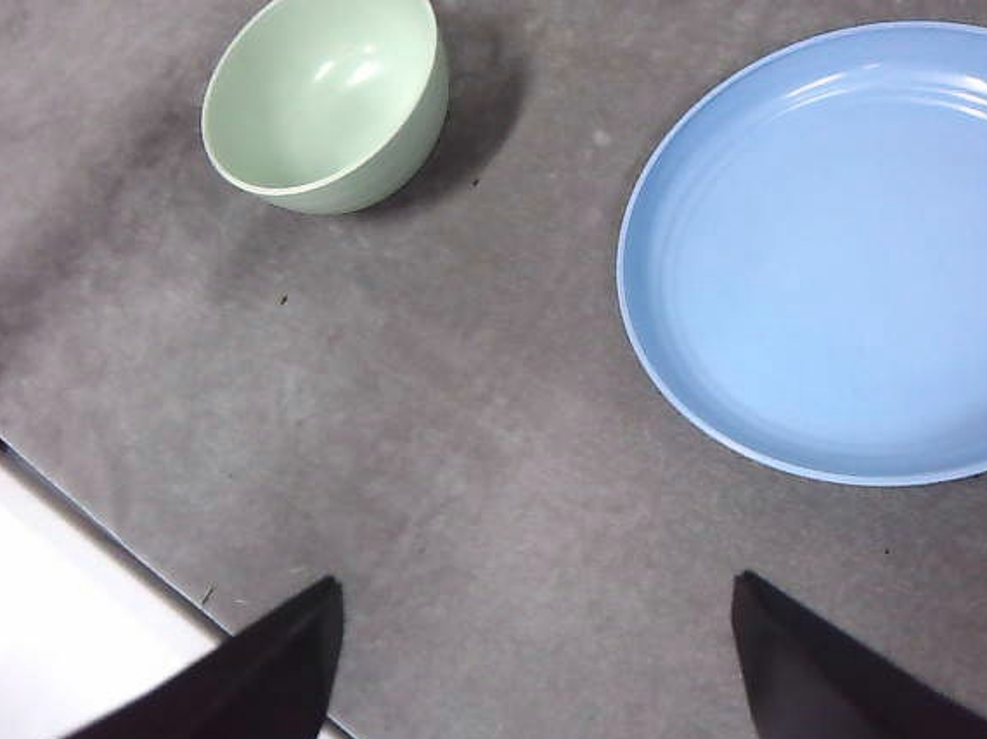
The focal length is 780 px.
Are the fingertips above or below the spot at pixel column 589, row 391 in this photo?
below
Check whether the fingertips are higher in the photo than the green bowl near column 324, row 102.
no
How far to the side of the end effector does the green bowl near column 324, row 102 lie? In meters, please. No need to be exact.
0.12 m to the left
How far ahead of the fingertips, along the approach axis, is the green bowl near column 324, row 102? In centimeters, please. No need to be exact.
38 cm
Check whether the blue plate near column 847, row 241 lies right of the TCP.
yes
